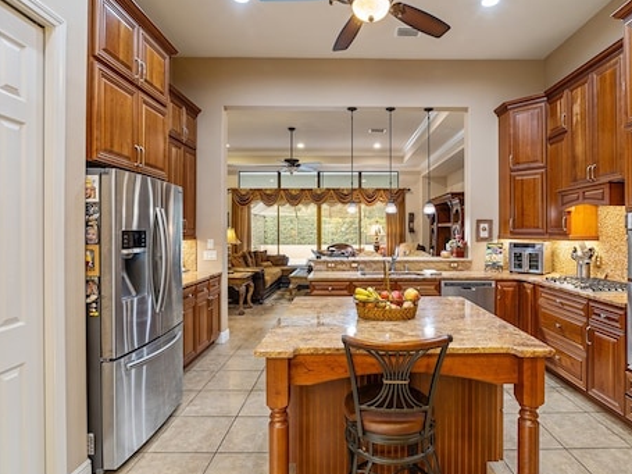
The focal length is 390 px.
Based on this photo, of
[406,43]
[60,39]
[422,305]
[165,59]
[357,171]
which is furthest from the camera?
[357,171]

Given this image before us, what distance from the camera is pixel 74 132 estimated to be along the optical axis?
84.9 inches

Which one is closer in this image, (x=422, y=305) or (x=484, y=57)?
(x=422, y=305)

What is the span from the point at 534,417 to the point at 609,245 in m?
2.84

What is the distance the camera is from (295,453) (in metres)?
2.18

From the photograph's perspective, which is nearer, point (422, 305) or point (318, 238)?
point (422, 305)

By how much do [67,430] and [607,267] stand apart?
4562 mm

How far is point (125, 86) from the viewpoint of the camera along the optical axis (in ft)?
8.67

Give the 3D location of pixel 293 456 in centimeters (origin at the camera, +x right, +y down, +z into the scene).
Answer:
(-12, 124, 221)

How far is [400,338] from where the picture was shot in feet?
6.00

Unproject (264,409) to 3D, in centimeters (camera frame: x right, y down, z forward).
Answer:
(-42, 141, 318)

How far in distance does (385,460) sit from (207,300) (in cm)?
325

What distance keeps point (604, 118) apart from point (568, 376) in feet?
7.61

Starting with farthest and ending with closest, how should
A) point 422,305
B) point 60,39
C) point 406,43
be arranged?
point 406,43 > point 422,305 > point 60,39

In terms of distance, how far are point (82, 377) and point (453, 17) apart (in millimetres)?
4377

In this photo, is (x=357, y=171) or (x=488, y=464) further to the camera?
(x=357, y=171)

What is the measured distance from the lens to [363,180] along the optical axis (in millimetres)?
10935

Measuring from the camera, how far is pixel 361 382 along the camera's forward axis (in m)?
2.14

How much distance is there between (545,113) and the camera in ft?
14.1

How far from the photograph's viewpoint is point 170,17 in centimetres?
391

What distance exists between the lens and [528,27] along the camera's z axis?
4.08 meters

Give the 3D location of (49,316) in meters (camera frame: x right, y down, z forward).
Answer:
(-1.35, 0.40, 1.98)

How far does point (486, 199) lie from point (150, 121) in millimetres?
3955
